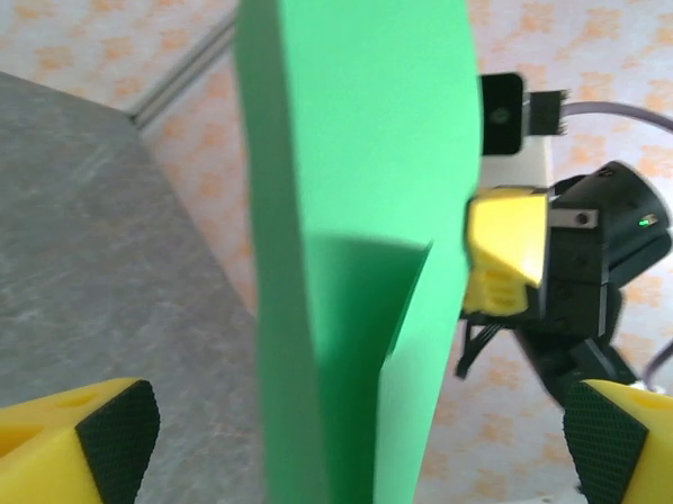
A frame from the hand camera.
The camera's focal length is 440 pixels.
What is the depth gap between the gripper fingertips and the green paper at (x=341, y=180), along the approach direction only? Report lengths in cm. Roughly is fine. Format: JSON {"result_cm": 3}
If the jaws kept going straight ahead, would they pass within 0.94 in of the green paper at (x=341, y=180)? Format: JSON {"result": false}
